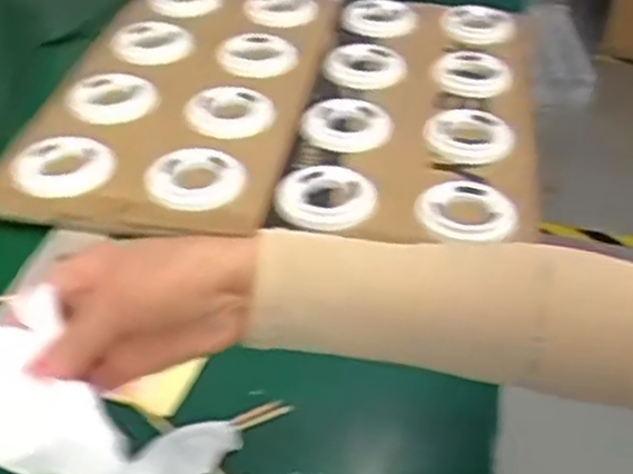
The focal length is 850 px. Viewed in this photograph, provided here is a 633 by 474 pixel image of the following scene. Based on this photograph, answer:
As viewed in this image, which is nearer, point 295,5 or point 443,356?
point 443,356

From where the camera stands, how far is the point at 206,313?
405mm

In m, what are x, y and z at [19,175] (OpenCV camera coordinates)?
(-0.238, -0.050, 0.690)

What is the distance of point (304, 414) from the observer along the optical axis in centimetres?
52.3

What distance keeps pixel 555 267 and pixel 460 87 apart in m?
0.449

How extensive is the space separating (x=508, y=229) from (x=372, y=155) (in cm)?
14.1

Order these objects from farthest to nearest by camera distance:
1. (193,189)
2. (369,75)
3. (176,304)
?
(369,75) → (193,189) → (176,304)

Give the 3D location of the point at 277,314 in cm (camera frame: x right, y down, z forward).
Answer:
(-1.9, 3.8, 41.7)

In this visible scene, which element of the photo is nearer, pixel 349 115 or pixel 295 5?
pixel 349 115

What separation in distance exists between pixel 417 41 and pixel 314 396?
53.2 cm

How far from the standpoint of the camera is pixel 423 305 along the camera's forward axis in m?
0.422

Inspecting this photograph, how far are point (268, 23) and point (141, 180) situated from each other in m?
0.348

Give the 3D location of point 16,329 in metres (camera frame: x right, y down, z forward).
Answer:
(-0.138, 0.043, 0.397)

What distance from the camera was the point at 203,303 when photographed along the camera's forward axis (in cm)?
40.3

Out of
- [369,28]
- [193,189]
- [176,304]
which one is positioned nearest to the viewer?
[176,304]

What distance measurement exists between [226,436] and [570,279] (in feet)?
0.719

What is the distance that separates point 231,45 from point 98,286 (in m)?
0.530

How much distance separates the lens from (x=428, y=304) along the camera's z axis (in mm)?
422

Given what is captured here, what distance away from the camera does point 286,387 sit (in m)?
0.524

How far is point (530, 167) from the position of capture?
736 mm

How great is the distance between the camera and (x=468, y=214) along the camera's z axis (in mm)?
652

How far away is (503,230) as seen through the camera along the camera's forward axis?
0.640 m

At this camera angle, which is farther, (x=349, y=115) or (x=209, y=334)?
(x=349, y=115)
